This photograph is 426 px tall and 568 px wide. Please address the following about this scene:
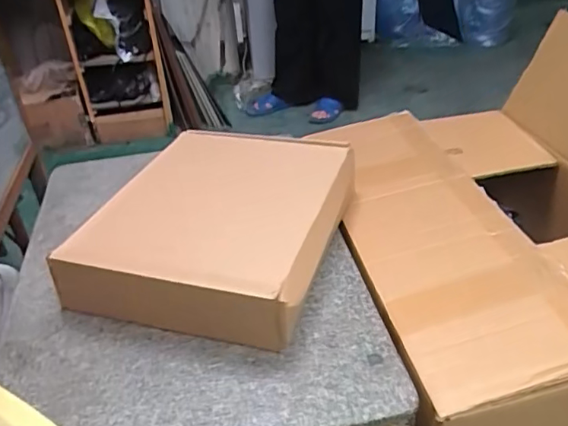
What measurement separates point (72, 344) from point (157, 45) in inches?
58.72

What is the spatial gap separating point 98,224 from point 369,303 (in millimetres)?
346

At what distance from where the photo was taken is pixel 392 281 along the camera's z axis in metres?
0.641

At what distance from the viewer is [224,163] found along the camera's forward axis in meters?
0.769

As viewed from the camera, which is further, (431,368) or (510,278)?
(510,278)

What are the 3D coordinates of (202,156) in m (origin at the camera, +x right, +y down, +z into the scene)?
(-0.114, -0.079, 0.770)

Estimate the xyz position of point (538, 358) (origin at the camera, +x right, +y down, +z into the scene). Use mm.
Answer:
(244, 139, 508)

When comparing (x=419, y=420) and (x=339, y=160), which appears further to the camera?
(x=339, y=160)

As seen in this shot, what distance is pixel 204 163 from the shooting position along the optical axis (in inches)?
29.99

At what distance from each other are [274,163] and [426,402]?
0.391m

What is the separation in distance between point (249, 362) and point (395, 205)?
319 millimetres

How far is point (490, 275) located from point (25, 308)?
0.541 meters

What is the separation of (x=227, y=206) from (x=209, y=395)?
0.941ft

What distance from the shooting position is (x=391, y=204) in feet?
2.484

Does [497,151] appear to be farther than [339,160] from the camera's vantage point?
Yes

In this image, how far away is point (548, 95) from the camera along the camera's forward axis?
1.001m

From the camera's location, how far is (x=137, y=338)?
600 mm

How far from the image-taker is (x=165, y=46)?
6.227ft

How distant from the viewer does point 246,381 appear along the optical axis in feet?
1.764

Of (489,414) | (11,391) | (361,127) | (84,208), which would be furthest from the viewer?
(361,127)

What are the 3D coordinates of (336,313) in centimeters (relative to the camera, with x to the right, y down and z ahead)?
(5.9, 11.2, 60.9)

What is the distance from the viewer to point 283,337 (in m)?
0.551

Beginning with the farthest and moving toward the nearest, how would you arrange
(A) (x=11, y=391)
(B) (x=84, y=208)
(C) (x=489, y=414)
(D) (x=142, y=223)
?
(B) (x=84, y=208) → (D) (x=142, y=223) → (A) (x=11, y=391) → (C) (x=489, y=414)
